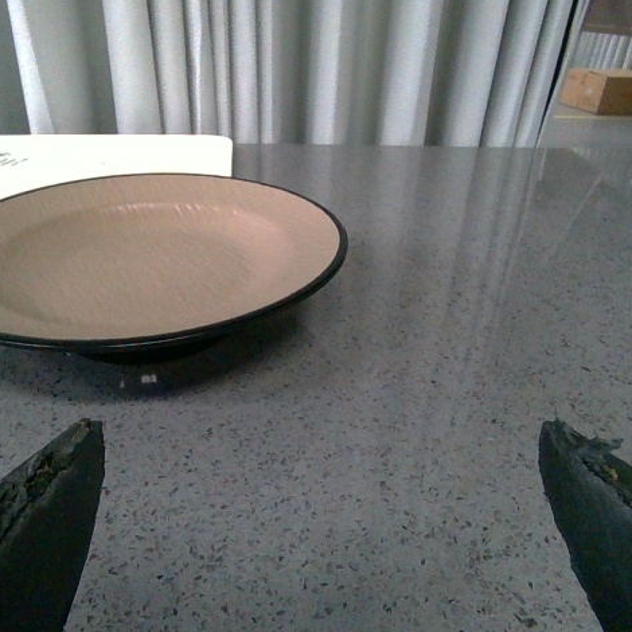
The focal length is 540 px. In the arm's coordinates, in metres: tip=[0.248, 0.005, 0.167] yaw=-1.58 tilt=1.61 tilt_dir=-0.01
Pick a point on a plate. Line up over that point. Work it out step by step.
Plate: at (127, 256)
Spot straight below the gripper: below the image
Error right in the image ≈ -0.097 m
Error up in the image ≈ 0.230 m
Image right, in the arm's axes = (cos(yaw), sin(yaw)) = (cos(-1.58), sin(-1.58)) = (-0.009, -1.000)
Image up, in the arm's axes = (-sin(yaw), cos(yaw)) = (1.000, -0.009)
Move = error right · image right + error up · image up = -0.097 · (-0.009, -1.000) + 0.230 · (1.000, -0.009) = (0.231, 0.095) m
New position = tip + move = (0.248, 0.005) + (0.231, 0.095) = (0.479, 0.100) m
Length of the move = √(0.231² + 0.095²) = 0.250 m
Lined up already (within 0.02 m)? 0.250 ≥ 0.02, so no
